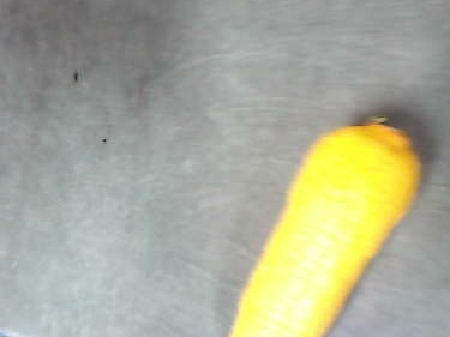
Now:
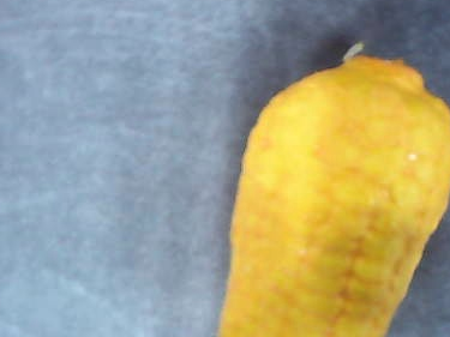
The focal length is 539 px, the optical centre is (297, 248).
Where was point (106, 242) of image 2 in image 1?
[259, 223]
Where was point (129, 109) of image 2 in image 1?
[275, 148]
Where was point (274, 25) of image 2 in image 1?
[354, 100]
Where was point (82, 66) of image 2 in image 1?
[253, 126]
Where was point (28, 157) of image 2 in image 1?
[221, 176]
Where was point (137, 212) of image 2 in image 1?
[276, 206]
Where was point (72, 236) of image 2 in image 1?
[241, 220]
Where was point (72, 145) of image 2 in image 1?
[245, 169]
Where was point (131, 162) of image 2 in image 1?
[275, 177]
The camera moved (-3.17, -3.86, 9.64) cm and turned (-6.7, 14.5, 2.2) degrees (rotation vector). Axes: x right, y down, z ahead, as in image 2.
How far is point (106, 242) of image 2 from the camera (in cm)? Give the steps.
In image 1: (259, 223)
Lens distortion: small
Without the rotation = (259, 223) rotated by (6.7, -14.5, -2.2) degrees = (112, 160)
Disparity in y = 160 - 242 = -82 px
Pixels from centre = 160 - 248 = -88 px
Depth = (focal length * move down - pixels from centre * move ahead) / disparity = (539 * (-3.86) - (-88) * 9.64) / (-82) = (-2080.54 - (-848.32)) / (-82) = -1232.22 / (-82) = 15.0 cm
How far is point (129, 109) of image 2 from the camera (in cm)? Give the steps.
In image 1: (275, 148)
Lens distortion: small
Without the rotation = (275, 148) rotated by (6.7, -14.5, -2.2) degrees = (125, 78)
Disparity in y = 78 - 109 = -31 px
Pixels from centre = 78 - 248 = -170 px
Depth = (focal length * move down - pixels from centre * move ahead) / disparity = (539 * (-3.86) - (-170) * 9.64) / (-31) = (-2080.54 - (-1638.8)) / (-31) = -441.74 / (-31) = 14.2 cm
